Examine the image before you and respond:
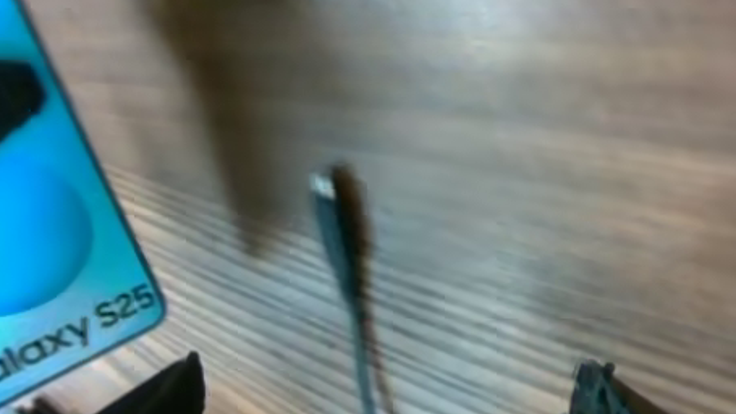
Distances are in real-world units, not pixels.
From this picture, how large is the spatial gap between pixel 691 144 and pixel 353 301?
10.8 centimetres

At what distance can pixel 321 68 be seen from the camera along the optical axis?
14.8 cm

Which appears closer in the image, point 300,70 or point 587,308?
point 587,308

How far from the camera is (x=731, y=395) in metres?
0.111

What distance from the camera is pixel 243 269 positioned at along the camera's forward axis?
0.204 m

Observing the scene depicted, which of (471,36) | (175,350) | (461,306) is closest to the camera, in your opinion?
(471,36)

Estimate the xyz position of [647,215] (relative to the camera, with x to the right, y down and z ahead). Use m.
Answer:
(0.059, 0.002, 0.109)

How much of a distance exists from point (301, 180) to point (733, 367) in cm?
12.3

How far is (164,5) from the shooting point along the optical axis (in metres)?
0.180

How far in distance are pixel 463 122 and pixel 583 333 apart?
0.060m

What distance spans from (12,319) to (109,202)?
0.045m

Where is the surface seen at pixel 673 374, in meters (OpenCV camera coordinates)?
(0.070, 0.038, 0.117)

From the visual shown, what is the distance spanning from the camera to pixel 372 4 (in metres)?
0.132

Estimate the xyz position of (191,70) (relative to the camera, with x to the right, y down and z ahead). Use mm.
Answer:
(-61, -47, 183)

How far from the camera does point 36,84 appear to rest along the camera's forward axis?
0.162 m

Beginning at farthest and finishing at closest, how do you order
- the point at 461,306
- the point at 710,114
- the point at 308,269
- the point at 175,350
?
the point at 175,350
the point at 308,269
the point at 461,306
the point at 710,114

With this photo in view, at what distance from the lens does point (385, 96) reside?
13.8 cm

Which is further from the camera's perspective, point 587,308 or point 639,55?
point 587,308

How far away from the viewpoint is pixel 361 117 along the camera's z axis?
0.478 feet

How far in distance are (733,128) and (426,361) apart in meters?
0.105

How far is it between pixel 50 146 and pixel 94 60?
0.222 feet

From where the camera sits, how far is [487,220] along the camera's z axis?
0.435 feet
